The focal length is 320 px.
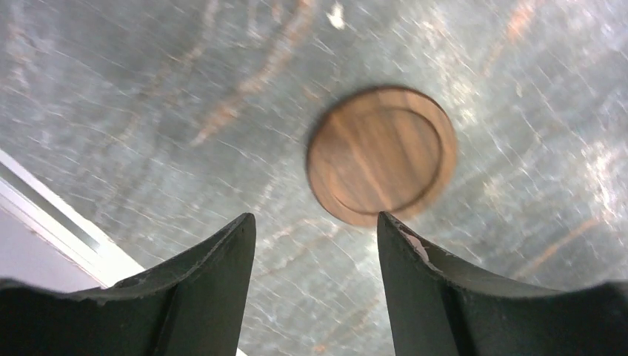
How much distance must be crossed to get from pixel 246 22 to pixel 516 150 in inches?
6.95

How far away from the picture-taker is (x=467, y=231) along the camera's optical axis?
0.229 metres

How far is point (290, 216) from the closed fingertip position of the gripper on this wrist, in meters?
0.059

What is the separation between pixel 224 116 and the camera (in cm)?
17.2

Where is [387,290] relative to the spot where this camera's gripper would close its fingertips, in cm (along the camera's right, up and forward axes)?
(2.9, -2.6, -2.2)

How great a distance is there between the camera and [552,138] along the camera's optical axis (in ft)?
0.658

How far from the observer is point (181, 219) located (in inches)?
7.81

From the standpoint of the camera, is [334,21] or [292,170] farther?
[292,170]

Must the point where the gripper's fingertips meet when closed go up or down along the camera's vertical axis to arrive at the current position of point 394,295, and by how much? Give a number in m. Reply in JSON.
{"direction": "down", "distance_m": 0.024}

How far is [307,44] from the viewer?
16.0 centimetres

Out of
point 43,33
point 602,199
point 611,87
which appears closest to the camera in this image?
point 43,33

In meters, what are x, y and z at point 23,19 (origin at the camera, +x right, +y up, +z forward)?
(-0.132, 0.071, 0.143)

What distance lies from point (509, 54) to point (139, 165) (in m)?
0.214

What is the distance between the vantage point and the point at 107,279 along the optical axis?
0.212m

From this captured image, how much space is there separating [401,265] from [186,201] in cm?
14.0

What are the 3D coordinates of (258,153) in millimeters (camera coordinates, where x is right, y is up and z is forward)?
(-35, 15, 184)

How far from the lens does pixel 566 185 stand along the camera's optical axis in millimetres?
219

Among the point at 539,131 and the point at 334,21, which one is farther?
the point at 539,131

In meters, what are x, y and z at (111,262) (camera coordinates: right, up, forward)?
(-0.135, -0.054, 0.207)

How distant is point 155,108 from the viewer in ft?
0.546

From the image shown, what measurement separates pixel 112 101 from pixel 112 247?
0.313ft

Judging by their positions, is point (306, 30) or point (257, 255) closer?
point (306, 30)

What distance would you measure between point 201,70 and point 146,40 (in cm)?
2.7

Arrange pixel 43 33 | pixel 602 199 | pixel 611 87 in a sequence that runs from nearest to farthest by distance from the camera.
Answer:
pixel 43 33 → pixel 611 87 → pixel 602 199

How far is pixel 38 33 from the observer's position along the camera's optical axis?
0.145 m

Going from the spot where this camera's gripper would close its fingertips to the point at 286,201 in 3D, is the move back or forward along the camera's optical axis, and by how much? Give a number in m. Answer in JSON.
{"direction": "forward", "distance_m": 0.051}

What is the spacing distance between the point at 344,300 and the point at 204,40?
0.201 m
